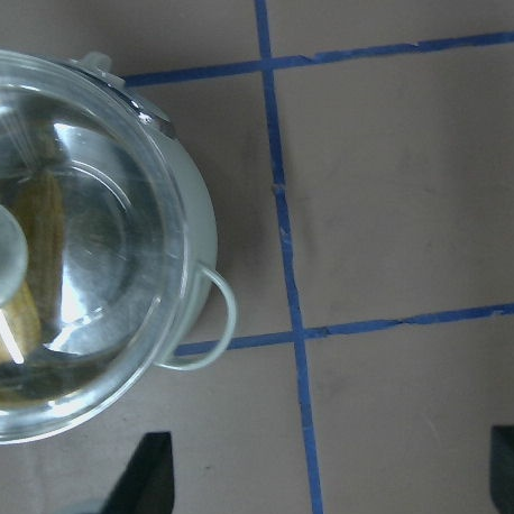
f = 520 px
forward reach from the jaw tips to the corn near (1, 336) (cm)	17.4
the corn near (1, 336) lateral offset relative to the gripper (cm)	19.8 to the left
